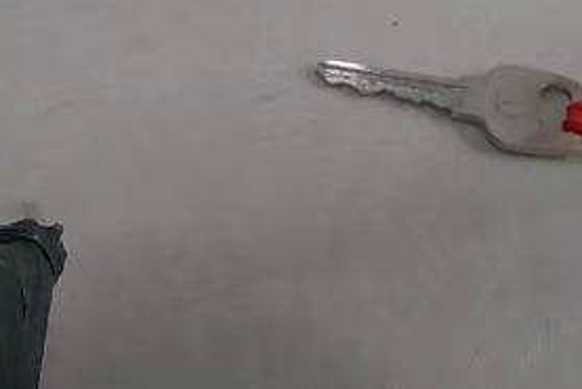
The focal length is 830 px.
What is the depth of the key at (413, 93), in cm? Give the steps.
Real size ≈ 4.8 cm
Opposite edges: (318, 79), (565, 117)
Size in pixels = √((565 − 318)² + (117 − 79)²) = 250 px
Depth = focal length × real size / size in pixels = 830 × 4.8 / 250 = 15.9 cm
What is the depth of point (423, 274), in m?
0.133
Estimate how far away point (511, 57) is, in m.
0.175
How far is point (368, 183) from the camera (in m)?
0.147
